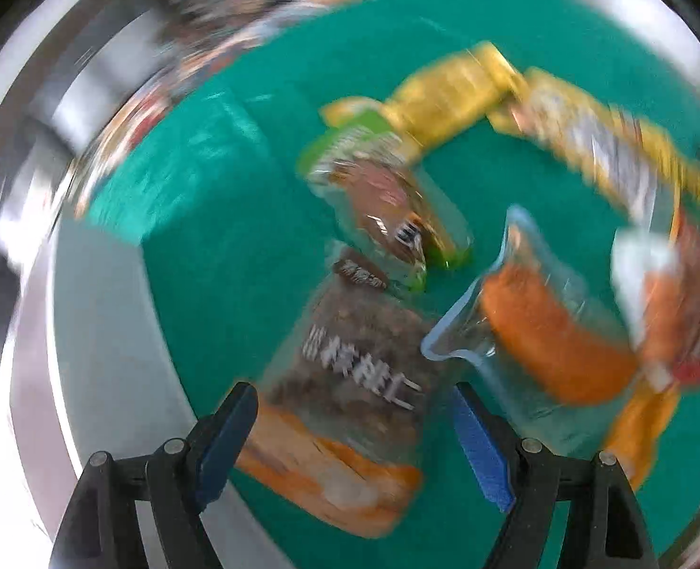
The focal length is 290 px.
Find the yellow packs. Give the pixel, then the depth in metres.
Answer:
(451,96), 0.166 metres

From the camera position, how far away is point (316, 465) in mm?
138

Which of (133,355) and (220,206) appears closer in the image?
(133,355)

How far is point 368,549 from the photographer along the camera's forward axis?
0.397ft

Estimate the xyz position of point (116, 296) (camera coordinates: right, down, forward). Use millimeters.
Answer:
(-194, 5, 186)

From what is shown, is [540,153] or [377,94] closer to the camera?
[540,153]

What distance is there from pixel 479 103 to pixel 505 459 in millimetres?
210

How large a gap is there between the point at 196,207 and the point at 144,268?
0.081 meters

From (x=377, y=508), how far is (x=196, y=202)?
27.0cm

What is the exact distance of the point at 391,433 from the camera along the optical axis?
0.132 m

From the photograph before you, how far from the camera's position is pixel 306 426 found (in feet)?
0.467

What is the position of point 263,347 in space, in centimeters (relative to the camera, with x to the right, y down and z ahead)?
(-5.4, 3.9, 17.4)

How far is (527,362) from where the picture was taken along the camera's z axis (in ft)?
0.390

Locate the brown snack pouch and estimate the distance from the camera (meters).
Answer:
[347, 395], 0.139 meters

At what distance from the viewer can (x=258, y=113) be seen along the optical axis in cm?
24.3

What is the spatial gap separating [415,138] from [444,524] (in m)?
0.235

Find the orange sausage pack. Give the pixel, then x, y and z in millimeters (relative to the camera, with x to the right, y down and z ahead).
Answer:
(546, 347), at (93, 28, 114)

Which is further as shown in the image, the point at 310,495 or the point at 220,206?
the point at 220,206

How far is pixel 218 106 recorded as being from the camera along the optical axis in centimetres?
27.3

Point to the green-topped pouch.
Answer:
[375,191]

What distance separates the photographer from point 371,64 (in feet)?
0.738
